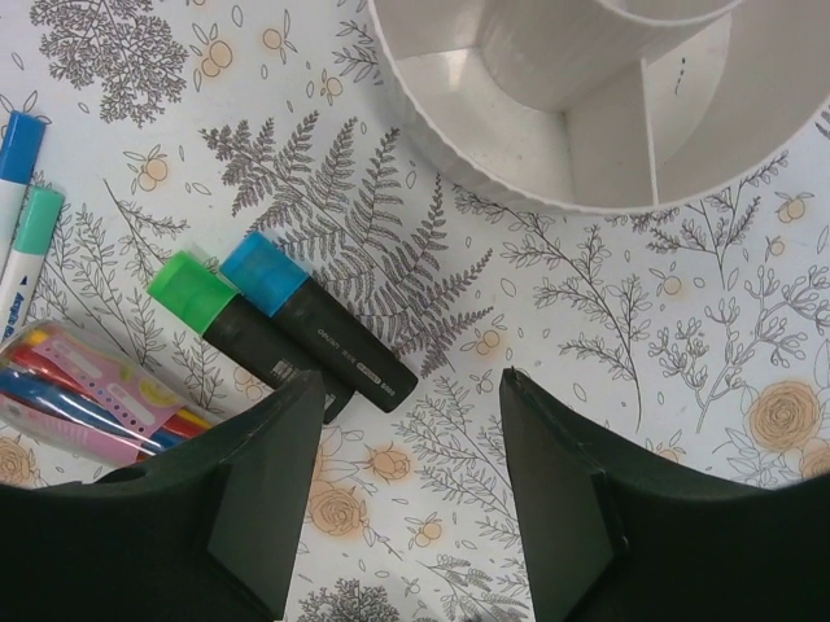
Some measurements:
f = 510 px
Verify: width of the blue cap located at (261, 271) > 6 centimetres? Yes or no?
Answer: no
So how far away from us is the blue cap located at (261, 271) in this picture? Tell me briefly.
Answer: The estimated depth of the blue cap located at (261, 271) from the camera is 23.0 centimetres.
